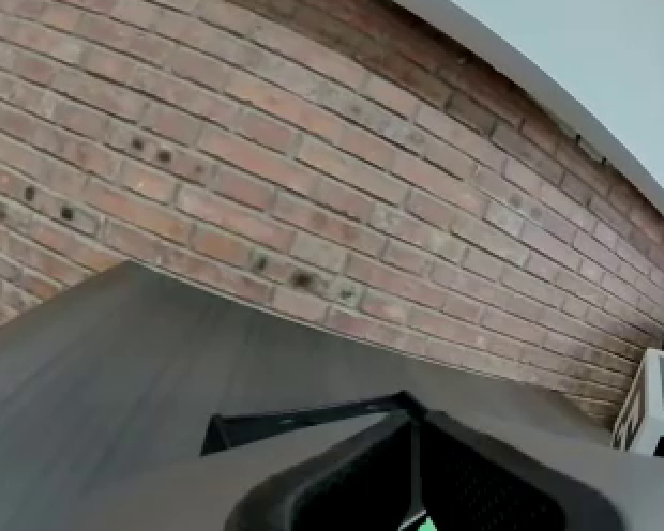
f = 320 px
camera range to the point at (577, 61)	18 inches
the point at (245, 52) camera distance	22 inches
the point at (360, 5) distance from the point at (620, 200)	34 inches
viewer distance to the point at (620, 200)	27 inches
distance from camera to the point at (373, 266)	26 inches
